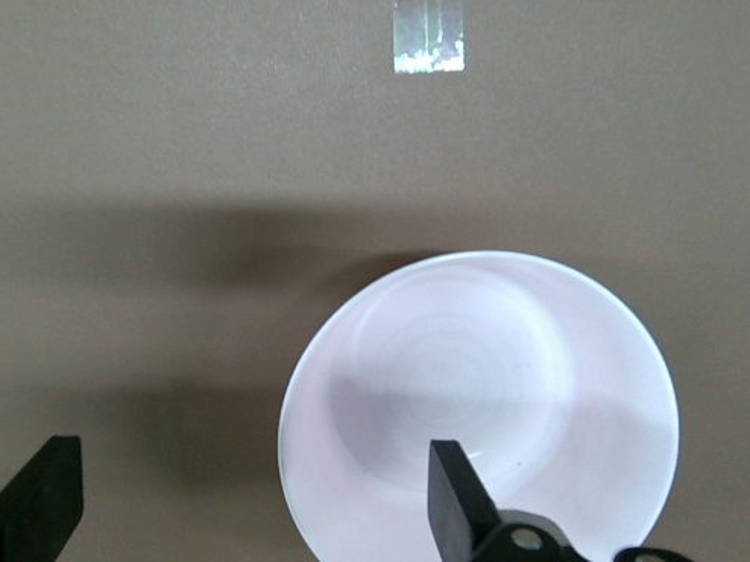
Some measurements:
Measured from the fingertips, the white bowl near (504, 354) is 102 mm away.
